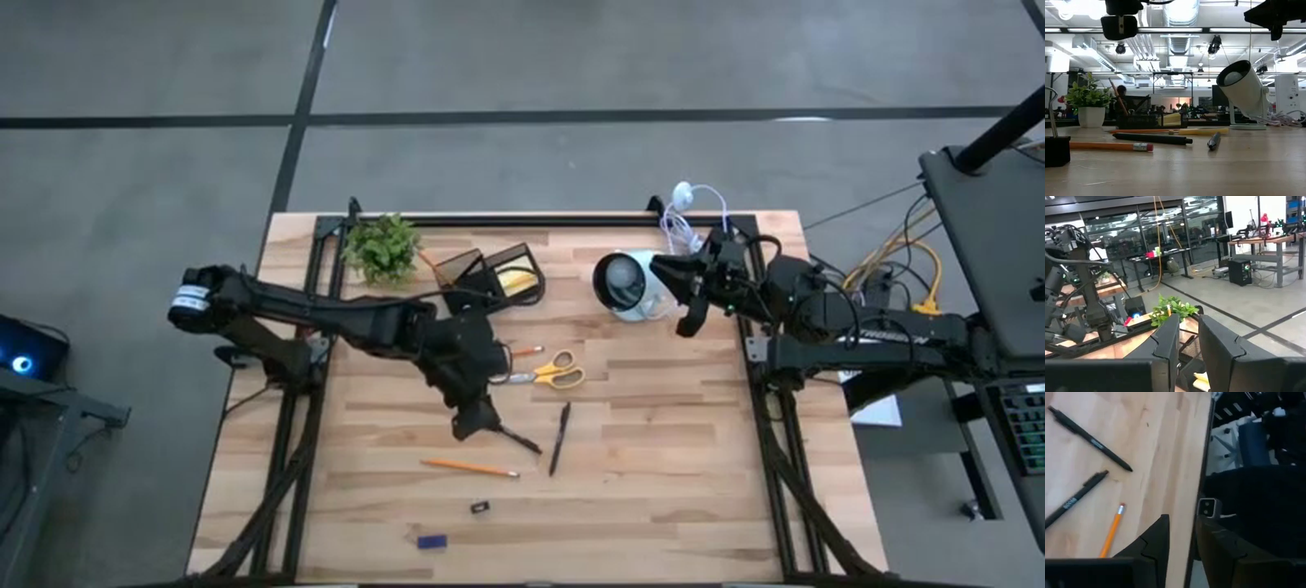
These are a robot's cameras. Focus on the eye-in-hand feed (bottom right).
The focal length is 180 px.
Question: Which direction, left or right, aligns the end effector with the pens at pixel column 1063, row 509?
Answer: left

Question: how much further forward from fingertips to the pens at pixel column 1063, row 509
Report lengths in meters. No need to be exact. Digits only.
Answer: 0.10

